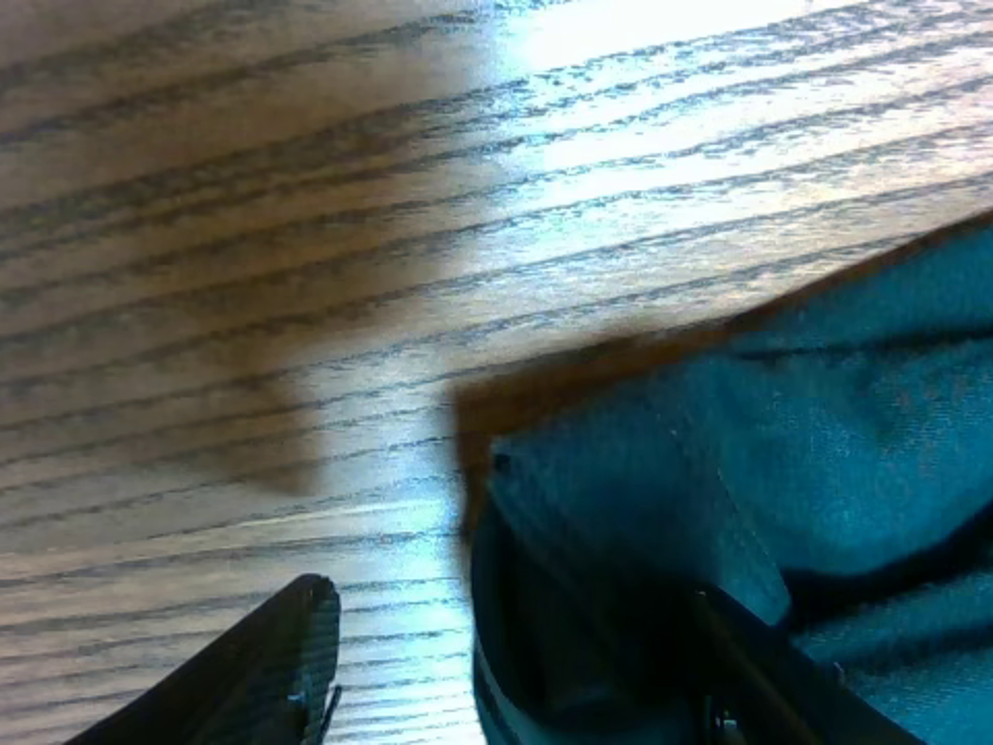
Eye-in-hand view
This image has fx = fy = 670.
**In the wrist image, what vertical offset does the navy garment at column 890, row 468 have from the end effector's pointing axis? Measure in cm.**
Offset is 0.7 centimeters up.

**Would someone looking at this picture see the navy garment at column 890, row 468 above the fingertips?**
Yes.

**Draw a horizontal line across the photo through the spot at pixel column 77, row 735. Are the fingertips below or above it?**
In the photo, the fingertips are above the spot at pixel column 77, row 735.

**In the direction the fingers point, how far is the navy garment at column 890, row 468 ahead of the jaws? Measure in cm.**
2.6 centimeters from the fingertips.

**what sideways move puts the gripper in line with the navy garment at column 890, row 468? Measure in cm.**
From here, 6.6 centimeters right.

